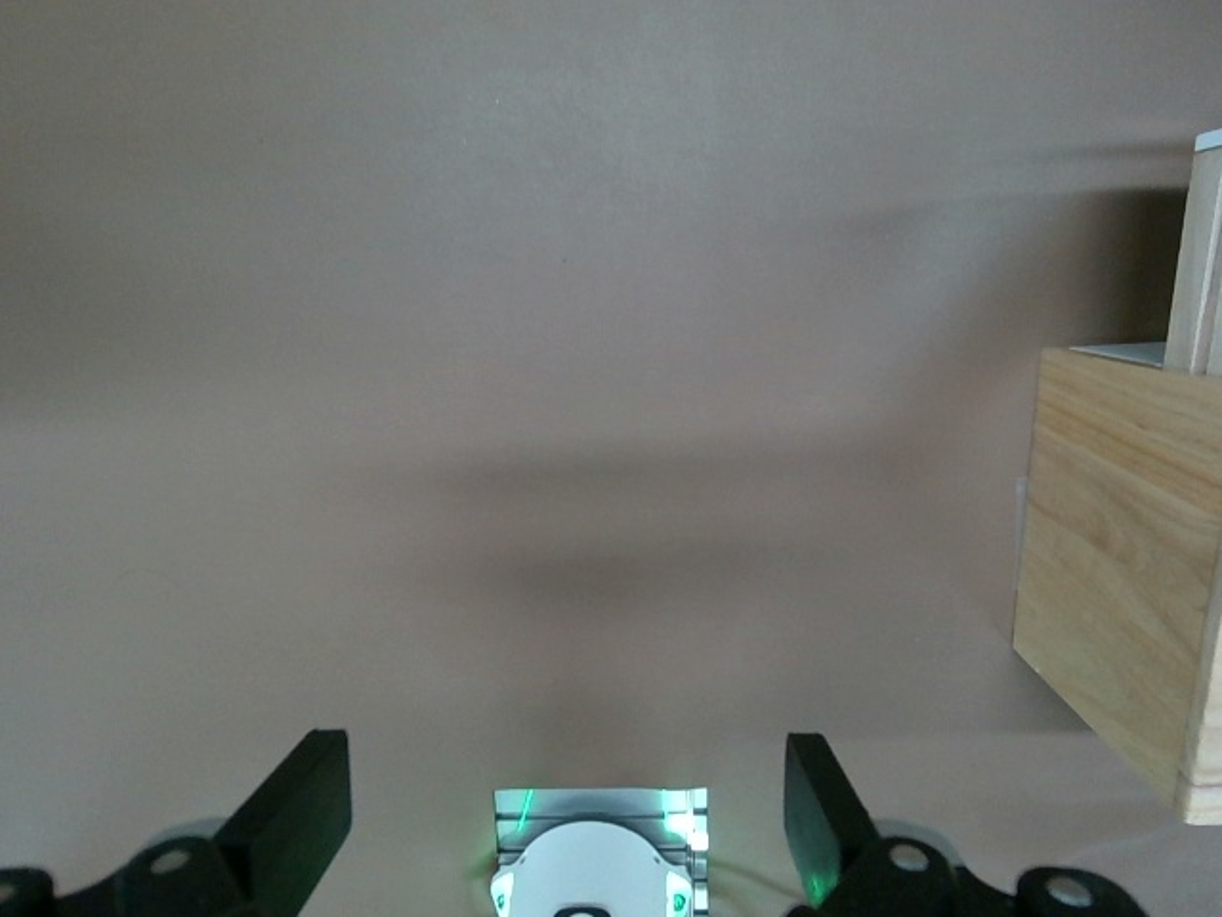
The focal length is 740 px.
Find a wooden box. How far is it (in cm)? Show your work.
Position in the image: (1117, 612)
Endpoints: (1117, 362), (1117, 747)
Apparent span = 747 − 362 = 385 px
Physical span ≈ 23.3 cm
Distance from the camera = focal length × physical span ÷ apparent span = 740 × 23.3 ÷ 385 = 44.8 cm
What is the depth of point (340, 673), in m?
0.584
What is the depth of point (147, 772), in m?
0.616
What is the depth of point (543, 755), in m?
0.606
